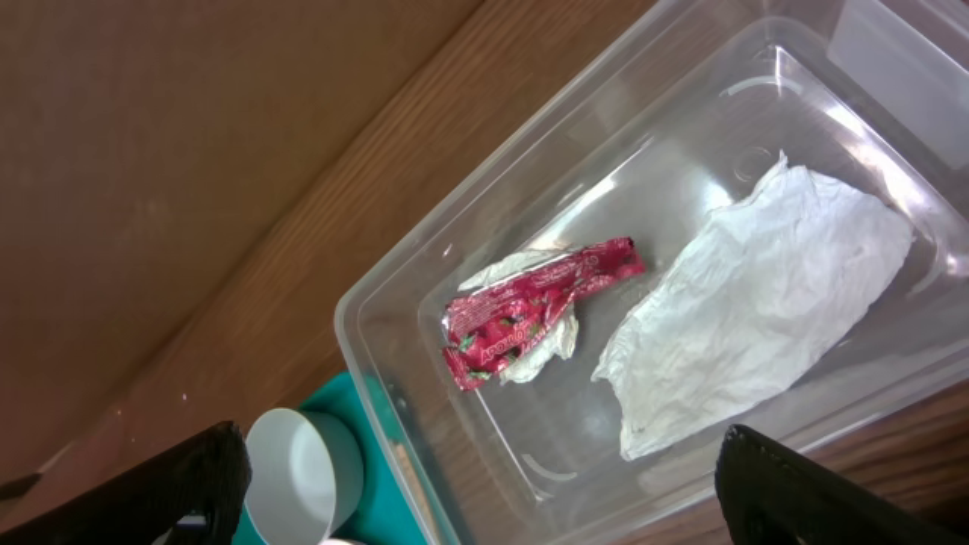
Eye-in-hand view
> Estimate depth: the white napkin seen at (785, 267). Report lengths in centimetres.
26.4 cm or so.
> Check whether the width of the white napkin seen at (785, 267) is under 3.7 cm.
No.
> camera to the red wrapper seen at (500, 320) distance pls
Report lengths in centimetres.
31.5 cm.
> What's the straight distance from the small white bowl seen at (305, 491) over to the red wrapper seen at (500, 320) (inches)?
Close to 11.3 in.
